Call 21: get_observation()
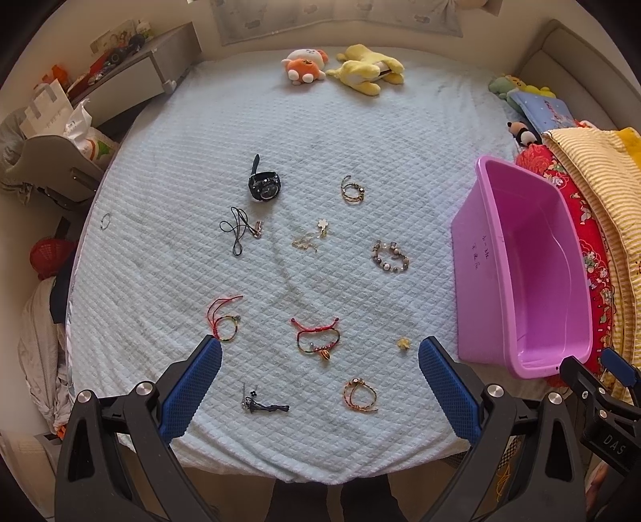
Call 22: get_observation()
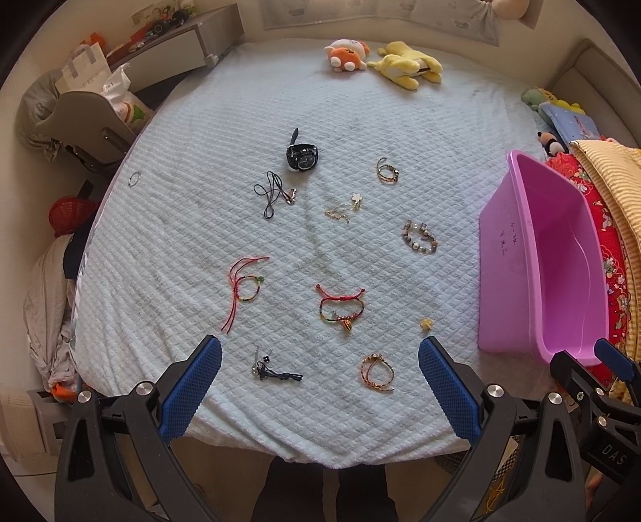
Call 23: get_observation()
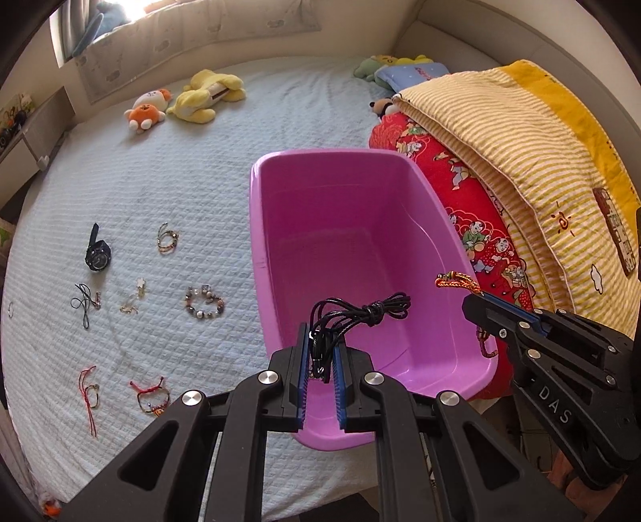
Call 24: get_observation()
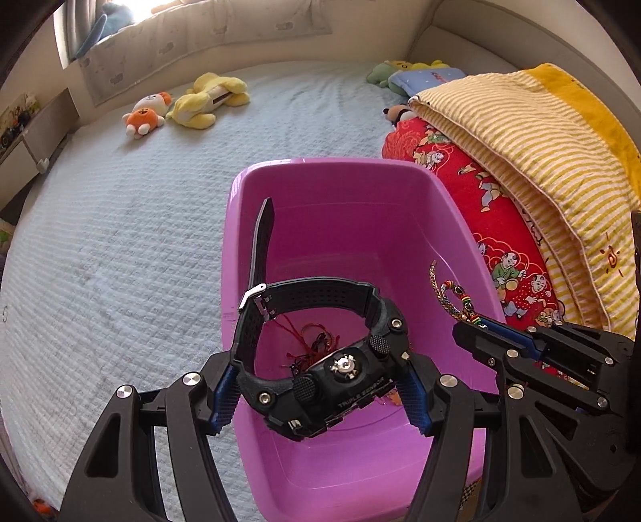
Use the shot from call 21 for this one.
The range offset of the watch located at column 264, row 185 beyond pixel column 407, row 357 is 6.9cm.
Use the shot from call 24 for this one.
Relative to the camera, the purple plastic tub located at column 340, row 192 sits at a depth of 29.5cm.
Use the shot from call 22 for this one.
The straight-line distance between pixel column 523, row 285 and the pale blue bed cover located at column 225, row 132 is 72.6cm.
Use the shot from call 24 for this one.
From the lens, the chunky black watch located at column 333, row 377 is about 7.1cm away.
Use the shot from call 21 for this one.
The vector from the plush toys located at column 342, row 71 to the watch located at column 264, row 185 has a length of 51.5cm.
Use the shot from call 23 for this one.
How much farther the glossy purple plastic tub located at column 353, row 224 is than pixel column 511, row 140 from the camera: 24.2cm.
